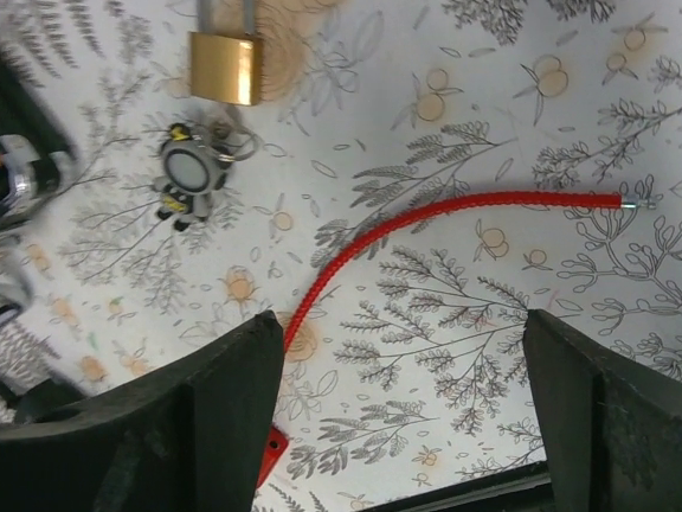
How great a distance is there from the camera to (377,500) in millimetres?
298

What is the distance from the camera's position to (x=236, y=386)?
4.47 inches

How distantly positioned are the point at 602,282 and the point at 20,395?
0.38m

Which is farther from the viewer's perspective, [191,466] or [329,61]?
[329,61]

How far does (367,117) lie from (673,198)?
0.410ft

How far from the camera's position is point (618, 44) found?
169 millimetres

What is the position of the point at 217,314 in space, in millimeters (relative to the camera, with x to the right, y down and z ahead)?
(-66, 32, 289)

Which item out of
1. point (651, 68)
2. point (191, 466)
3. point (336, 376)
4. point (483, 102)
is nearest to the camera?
point (191, 466)

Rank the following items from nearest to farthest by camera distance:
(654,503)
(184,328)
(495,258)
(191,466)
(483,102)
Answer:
(654,503) → (191,466) → (483,102) → (495,258) → (184,328)

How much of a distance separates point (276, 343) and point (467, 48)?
13.0 centimetres

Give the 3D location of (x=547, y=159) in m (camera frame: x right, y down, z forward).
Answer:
(0.081, -0.038, 0.193)

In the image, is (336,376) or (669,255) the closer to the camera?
(669,255)

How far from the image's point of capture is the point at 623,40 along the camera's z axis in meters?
0.17

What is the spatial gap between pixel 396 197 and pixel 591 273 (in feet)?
0.29

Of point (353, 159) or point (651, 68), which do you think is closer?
point (651, 68)

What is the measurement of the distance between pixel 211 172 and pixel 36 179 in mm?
87

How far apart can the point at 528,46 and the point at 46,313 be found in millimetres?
318

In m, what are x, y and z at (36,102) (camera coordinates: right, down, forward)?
(-0.153, -0.078, 0.280)

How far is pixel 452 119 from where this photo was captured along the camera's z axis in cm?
20.1

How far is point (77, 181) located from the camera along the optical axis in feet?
0.95

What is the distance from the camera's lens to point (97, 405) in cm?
8.8

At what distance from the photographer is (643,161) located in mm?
179

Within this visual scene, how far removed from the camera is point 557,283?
20.9cm
